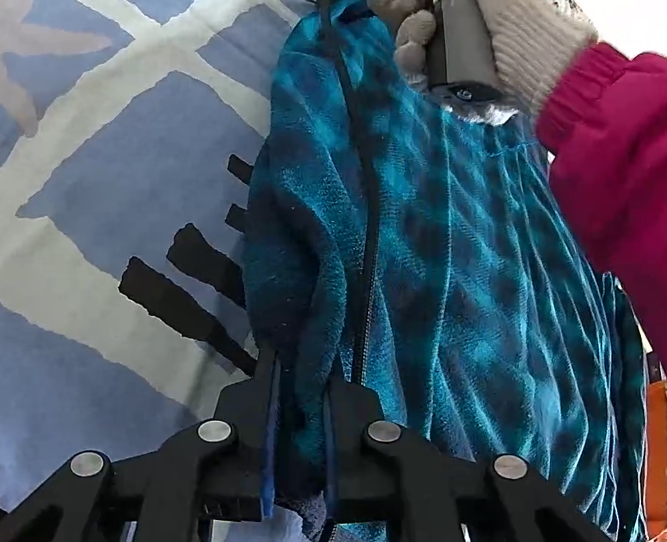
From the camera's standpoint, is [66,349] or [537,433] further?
[537,433]

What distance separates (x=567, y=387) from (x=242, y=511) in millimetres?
372

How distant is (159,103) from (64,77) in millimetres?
55

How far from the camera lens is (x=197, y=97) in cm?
21.2

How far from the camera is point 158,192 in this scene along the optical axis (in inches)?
6.92

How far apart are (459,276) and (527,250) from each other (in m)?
0.155

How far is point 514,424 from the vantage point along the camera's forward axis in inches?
10.28

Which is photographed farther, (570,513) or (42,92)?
(42,92)

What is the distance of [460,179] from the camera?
0.364 meters

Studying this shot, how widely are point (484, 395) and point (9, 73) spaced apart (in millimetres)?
339

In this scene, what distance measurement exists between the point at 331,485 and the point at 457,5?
203 millimetres

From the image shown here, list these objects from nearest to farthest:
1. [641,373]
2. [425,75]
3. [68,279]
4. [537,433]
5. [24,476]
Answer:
[24,476], [68,279], [425,75], [537,433], [641,373]

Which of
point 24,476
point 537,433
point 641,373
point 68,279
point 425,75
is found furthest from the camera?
point 641,373

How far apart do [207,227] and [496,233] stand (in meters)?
0.275

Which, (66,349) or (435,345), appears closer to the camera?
(66,349)

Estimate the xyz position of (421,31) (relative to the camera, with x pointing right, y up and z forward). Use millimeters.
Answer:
(48, 121, 184)

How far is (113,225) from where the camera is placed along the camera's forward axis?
15.6 centimetres

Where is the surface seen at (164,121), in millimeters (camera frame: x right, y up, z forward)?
(-87, 77, 191)

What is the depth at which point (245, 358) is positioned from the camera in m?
0.173

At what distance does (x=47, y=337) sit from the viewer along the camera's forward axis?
4.83 inches

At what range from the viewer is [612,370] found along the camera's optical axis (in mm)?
473

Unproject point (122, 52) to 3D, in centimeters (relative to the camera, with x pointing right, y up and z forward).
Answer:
(-11.8, 12.4, 18.9)

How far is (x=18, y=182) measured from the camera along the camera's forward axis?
13.2 cm
